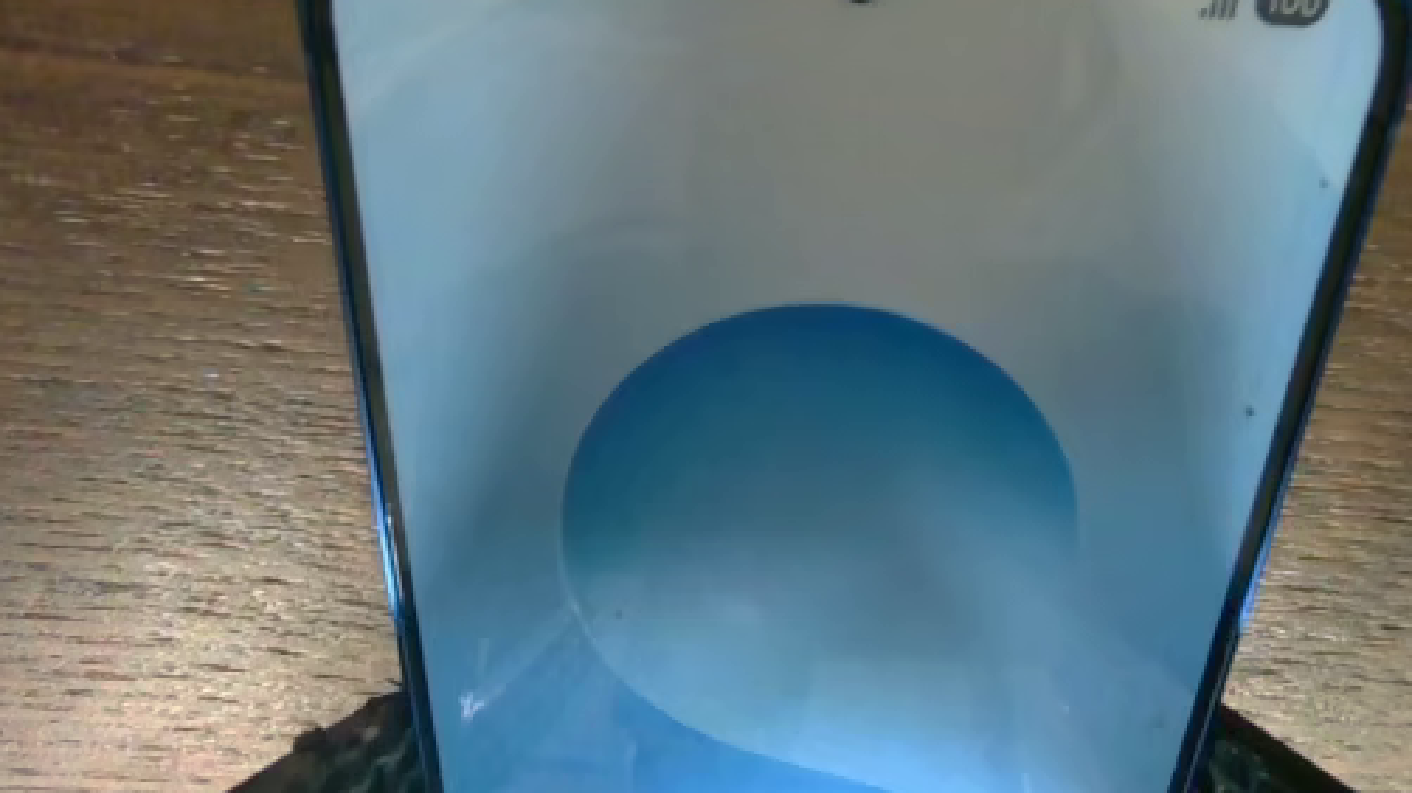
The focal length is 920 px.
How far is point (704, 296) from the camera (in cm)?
6.8
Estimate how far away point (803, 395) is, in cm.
7.1
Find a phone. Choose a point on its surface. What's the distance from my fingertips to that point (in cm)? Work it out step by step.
Where the fingertips would meet: pixel (814, 749), depth: about 9.5 cm
Phone: pixel (850, 212), depth: about 6.5 cm
Forward = object depth - fingertip depth = 6.5 - 9.5 = -3.0 cm
Right of the fingertips: about 0.3 cm
Down from the fingertips: about -4.9 cm
Distance = sqrt(forward^2 + right^2 + down^2) = sqrt((-3.0)^2 + 0.3^2 + (-4.9)^2) = 5.8 cm
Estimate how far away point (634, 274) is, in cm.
6.7
